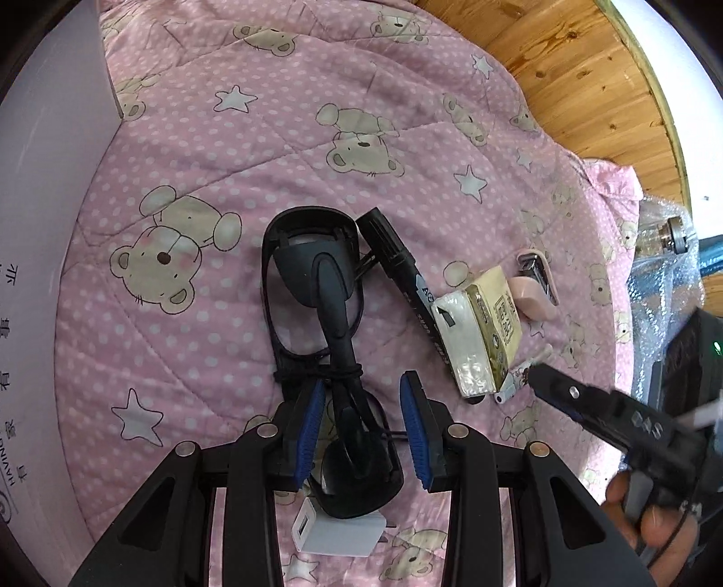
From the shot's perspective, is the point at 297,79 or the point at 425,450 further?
the point at 297,79

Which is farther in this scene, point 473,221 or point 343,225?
point 473,221

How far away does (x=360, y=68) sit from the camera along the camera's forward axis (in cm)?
15.1

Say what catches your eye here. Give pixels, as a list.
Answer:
- white box (50, 271)
- black glasses (325, 342)

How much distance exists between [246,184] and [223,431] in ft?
0.400

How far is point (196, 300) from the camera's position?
110mm

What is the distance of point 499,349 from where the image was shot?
0.406 ft

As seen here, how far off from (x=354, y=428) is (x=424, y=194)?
0.144 m

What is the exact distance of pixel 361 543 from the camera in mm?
108

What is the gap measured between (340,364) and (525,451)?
0.078m

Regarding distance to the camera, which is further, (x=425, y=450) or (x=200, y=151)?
(x=200, y=151)

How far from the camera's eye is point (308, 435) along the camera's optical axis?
0.267ft

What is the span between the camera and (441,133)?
0.179m

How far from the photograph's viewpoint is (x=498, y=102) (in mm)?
207

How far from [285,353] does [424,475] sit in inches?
3.16

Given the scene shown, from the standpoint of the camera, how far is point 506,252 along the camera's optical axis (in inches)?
7.66

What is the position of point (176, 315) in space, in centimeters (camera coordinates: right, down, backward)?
(-8.4, 0.5, -10.6)

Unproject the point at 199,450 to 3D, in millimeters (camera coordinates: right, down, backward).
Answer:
(-48, 43, -64)
